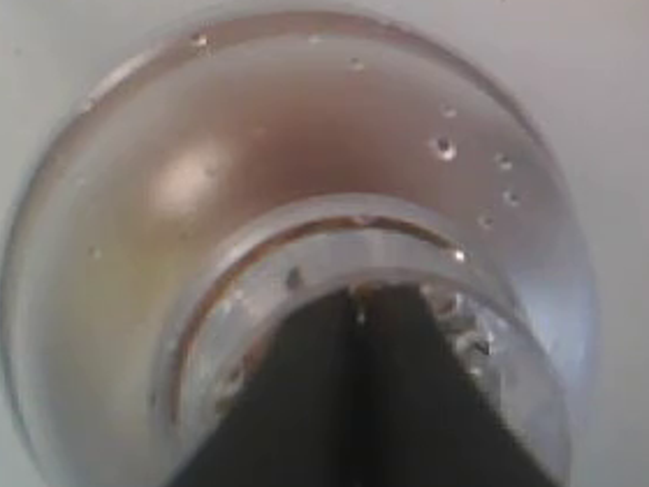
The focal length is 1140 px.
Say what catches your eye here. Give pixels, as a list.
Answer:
- measuring cup (274,154)

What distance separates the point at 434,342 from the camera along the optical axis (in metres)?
0.106

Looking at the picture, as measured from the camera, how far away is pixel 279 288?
0.121m

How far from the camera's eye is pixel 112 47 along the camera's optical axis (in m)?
0.307

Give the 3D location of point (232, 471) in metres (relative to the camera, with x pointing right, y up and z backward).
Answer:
(-0.007, -0.016, -0.085)

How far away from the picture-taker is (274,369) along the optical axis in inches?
3.93

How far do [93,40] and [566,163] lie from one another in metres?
0.135

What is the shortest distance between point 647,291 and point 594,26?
7.5 centimetres

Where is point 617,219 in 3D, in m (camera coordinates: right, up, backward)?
(0.082, 0.007, -0.320)

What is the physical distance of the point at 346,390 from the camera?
0.098 meters

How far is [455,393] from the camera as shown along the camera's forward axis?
0.096 metres

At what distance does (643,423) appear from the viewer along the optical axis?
32.5cm

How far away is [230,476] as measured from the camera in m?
0.084
